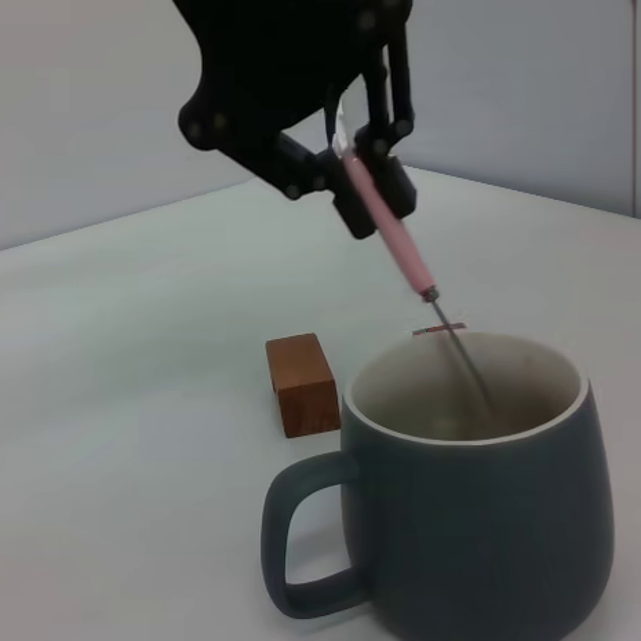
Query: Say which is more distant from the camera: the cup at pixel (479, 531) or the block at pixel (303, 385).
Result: the block
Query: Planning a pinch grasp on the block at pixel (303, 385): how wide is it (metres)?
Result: 0.029 metres
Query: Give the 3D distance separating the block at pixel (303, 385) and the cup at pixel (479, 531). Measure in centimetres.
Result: 16.3 centimetres
